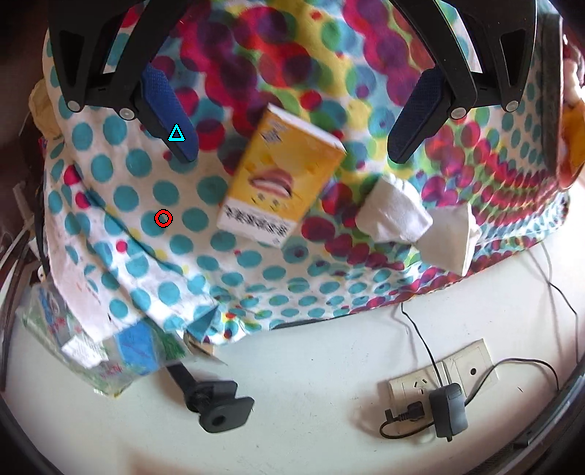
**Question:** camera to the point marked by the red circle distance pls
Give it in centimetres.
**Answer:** Around 17.4cm.

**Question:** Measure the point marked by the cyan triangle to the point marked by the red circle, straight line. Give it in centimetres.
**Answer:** Around 11.7cm.

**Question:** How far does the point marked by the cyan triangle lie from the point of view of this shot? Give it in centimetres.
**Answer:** Around 8.1cm.

